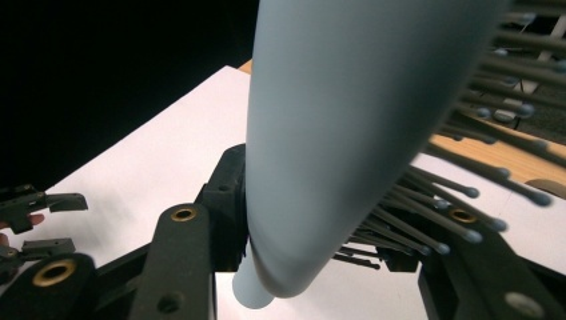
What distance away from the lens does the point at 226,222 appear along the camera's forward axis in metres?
0.08

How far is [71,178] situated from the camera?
1.530 feet

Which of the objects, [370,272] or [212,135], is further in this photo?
[212,135]

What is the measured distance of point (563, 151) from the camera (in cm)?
34.3

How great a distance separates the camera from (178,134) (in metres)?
0.49

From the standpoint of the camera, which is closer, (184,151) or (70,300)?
(70,300)

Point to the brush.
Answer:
(347, 134)

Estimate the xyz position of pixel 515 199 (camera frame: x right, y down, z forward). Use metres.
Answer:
(0.243, 0.041, 0.300)

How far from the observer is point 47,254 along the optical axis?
0.960 ft

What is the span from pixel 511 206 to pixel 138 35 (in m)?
0.97

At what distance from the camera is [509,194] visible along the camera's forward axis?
0.30 meters

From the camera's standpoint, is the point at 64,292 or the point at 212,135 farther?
the point at 212,135

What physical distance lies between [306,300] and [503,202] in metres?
0.23

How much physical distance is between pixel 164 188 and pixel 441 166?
363 millimetres

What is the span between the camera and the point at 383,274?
27.8 centimetres

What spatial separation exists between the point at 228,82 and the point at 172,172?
0.728 ft

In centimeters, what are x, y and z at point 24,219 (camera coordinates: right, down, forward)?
(-29.9, 6.9, 33.5)

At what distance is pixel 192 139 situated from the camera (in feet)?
1.54
